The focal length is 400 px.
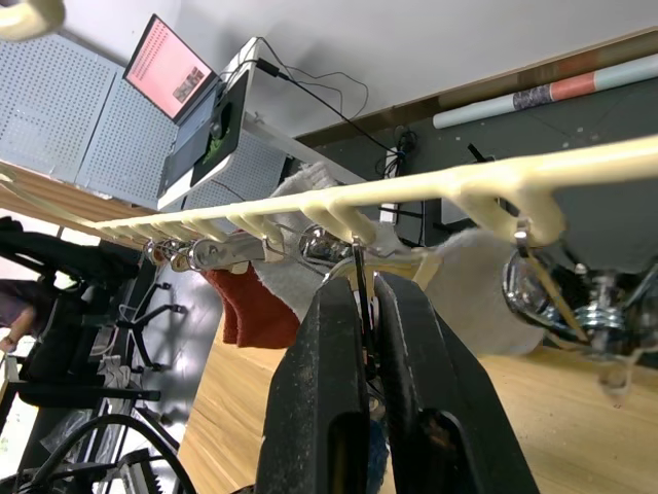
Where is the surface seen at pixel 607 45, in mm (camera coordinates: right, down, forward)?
(688, -499, 993)

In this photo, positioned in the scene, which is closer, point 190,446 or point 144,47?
point 190,446

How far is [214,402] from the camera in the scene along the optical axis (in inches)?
25.14

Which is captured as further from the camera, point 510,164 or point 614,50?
point 614,50

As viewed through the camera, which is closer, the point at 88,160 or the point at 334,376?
the point at 334,376

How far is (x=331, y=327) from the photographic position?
0.073 m

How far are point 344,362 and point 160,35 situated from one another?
1.473m

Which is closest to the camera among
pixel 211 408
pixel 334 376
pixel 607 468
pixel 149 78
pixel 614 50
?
pixel 334 376

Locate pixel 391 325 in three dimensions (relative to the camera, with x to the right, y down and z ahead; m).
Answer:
(0.011, 0.015, 0.077)

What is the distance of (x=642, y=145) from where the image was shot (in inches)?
2.59

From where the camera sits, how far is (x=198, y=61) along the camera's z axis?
1260 millimetres

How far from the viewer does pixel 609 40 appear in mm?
1053

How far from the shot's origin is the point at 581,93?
3.503ft

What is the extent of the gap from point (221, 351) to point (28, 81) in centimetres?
154.1

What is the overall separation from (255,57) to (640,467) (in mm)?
1192

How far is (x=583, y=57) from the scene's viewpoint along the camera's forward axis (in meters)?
1.044

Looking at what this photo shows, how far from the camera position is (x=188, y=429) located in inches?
26.36

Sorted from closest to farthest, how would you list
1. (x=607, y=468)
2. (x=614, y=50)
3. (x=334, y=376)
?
(x=334, y=376)
(x=607, y=468)
(x=614, y=50)

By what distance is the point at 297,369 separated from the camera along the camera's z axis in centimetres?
6.8

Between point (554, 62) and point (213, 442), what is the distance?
123.0 cm

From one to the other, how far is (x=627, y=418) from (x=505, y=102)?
1170 mm

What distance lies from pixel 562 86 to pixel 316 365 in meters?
1.290

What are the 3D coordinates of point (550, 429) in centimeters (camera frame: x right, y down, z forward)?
(16.3, 13.6, 29.6)
